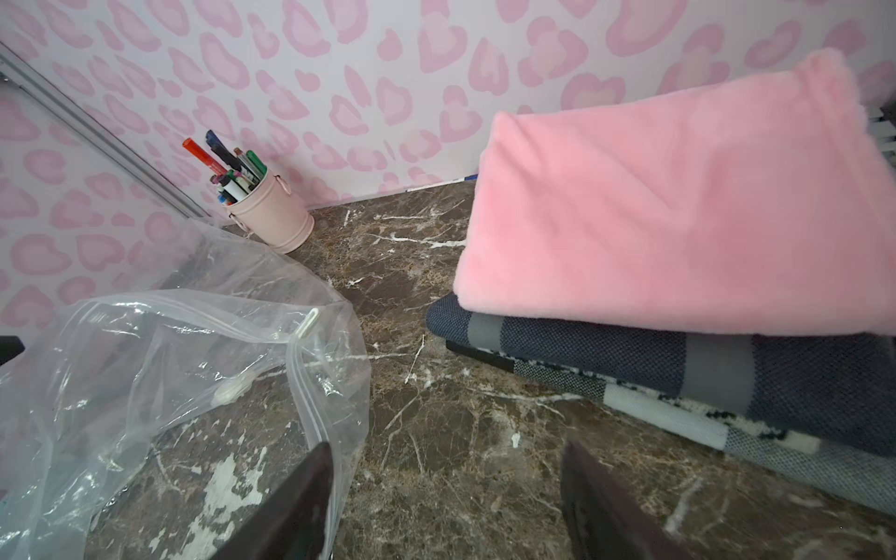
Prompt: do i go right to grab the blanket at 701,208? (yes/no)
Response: Yes

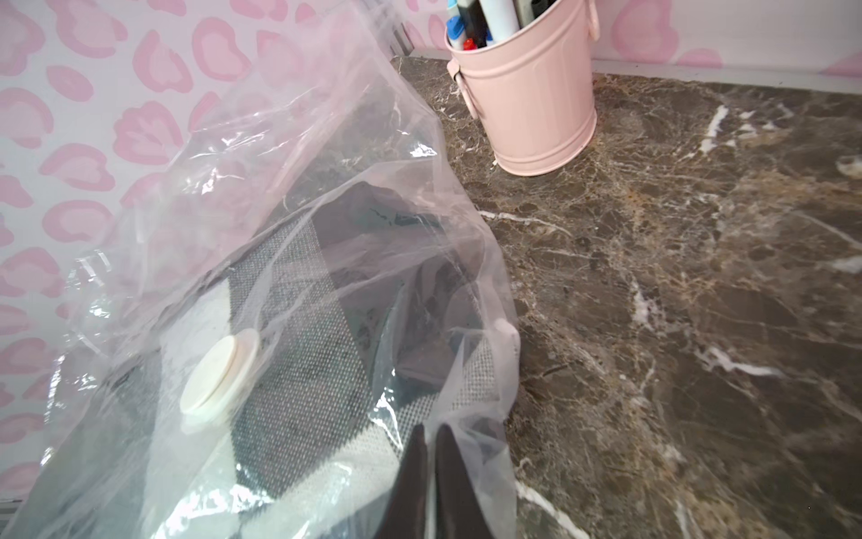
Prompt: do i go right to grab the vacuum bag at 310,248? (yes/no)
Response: No

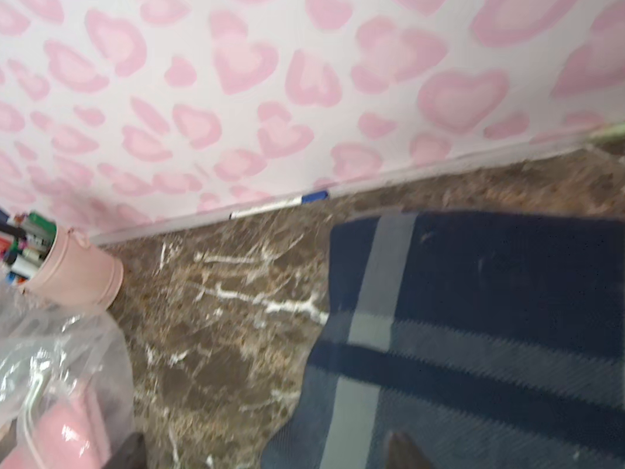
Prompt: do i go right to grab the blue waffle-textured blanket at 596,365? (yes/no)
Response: Yes

